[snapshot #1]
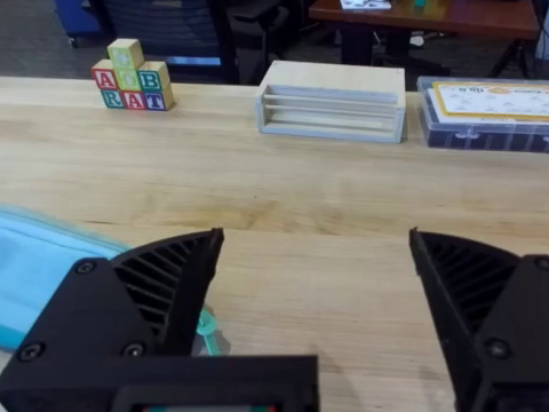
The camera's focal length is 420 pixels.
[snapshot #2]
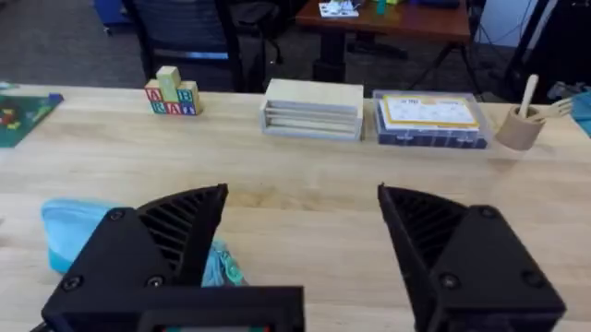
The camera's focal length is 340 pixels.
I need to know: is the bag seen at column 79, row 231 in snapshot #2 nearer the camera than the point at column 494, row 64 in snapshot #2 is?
yes
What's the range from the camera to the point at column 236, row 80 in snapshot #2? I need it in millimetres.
1562 mm, roughly.
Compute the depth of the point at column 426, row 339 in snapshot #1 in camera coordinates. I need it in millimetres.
Close to 310 mm.
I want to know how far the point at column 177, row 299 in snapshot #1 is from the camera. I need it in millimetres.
That's 145 mm.
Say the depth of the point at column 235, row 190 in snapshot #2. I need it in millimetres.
526 mm, roughly.
